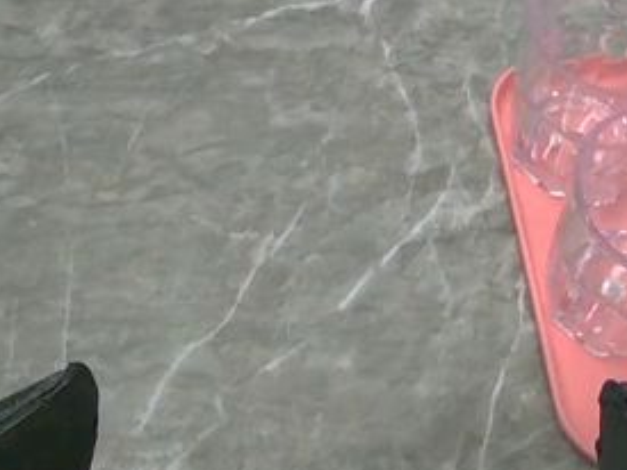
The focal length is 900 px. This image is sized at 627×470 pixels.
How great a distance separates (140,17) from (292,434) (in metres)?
0.246

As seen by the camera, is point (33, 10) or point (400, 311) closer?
point (400, 311)

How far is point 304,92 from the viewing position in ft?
1.537

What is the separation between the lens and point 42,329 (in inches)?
15.81

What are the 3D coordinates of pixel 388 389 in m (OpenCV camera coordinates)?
(0.033, 0.068, 0.388)

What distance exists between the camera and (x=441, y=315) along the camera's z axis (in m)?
0.406

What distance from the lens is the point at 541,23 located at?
0.489 metres

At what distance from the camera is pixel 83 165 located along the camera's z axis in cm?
44.5

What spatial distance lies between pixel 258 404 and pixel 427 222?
0.121 m

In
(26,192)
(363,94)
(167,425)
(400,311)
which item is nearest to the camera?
(167,425)

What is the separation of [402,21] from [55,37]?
0.184m

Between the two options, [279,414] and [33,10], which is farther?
[33,10]

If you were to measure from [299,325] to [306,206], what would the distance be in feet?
0.205

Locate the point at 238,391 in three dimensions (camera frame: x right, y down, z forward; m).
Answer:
(-0.032, 0.068, 0.388)

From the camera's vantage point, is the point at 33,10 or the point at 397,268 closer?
the point at 397,268

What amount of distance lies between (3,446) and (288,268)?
0.993 ft

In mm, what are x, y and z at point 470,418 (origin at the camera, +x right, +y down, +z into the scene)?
(69, 80, 381)

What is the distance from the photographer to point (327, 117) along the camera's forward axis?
1.512 feet

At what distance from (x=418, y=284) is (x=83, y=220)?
16.0 cm

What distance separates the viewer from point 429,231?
42.8cm

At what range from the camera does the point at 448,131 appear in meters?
0.458

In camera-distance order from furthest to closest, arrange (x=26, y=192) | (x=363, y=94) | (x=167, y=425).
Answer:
(x=363, y=94)
(x=26, y=192)
(x=167, y=425)

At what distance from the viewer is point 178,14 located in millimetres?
493
